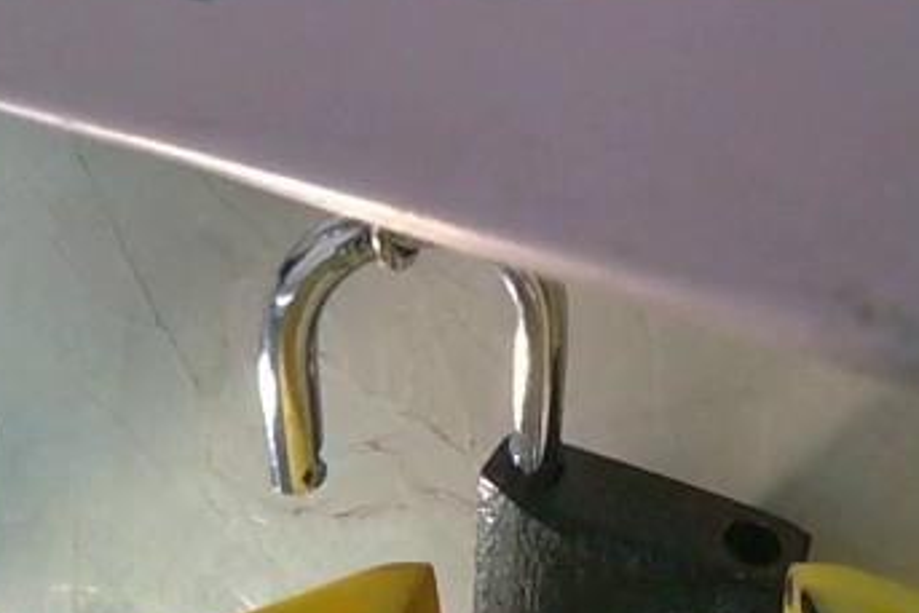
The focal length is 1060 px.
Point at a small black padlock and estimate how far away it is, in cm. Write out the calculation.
Pixel: (625, 582)
Endpoints: (477, 510), (807, 544)
Size in the image = √((807 − 477)² + (544 − 510)²) = 332 px
True size ≈ 3.3 cm
Depth = focal length × true size / size in the image = 1060 × 3.3 / 332 = 10.5 cm
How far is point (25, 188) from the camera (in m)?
0.20
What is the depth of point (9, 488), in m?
0.19
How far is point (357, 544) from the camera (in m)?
0.14
